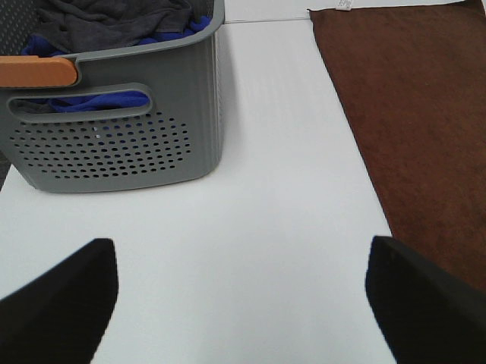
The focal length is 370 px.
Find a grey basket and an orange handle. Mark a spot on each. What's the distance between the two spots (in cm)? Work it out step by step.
Grey basket: at (115, 143), depth ~ 37.2 cm
Orange handle: at (37, 72), depth ~ 28.9 cm
Gap across the image ~ 5.8 cm
Depth gap = 37.2 - 28.9 = 8.3 cm
Distance = sqrt(gap across the image**2 + depth gap**2) = sqrt(5.8**2 + 8.3**2) = 10.1 cm
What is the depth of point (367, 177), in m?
0.45
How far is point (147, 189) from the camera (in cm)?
44.6
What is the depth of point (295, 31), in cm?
67.2
